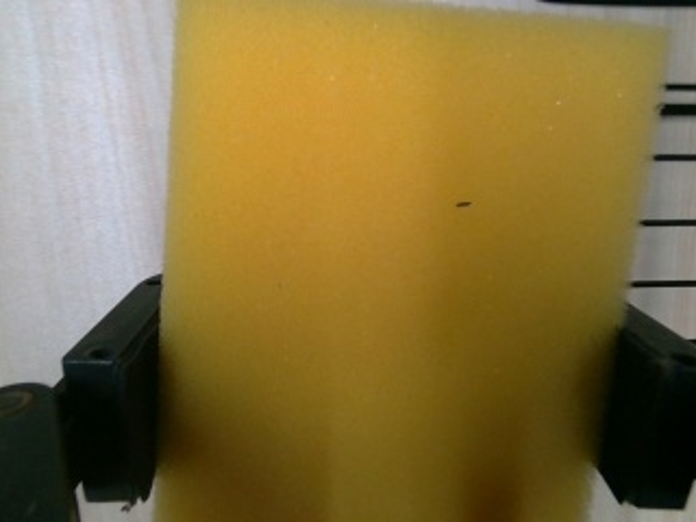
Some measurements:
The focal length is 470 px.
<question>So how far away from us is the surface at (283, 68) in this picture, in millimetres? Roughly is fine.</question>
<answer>64 millimeters.</answer>
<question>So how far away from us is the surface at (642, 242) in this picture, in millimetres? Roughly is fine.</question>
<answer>178 millimeters.</answer>
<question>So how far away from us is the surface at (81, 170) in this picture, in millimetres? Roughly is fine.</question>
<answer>148 millimeters.</answer>
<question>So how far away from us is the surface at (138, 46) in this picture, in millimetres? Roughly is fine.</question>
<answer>144 millimeters.</answer>
